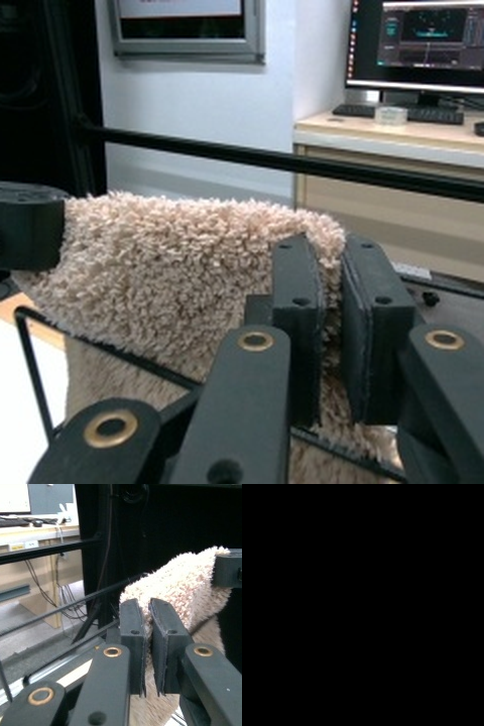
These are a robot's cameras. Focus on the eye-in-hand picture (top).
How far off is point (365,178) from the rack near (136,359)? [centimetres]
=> Just about 93.7cm.
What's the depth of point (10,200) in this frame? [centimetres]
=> 14.2cm from the camera.
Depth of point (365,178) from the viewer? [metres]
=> Close to 1.003m.
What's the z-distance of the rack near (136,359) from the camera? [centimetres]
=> I'd estimate 14.4cm.
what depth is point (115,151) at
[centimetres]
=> Point (115,151) sits about 183.2cm away.
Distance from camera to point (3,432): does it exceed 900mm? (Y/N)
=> N
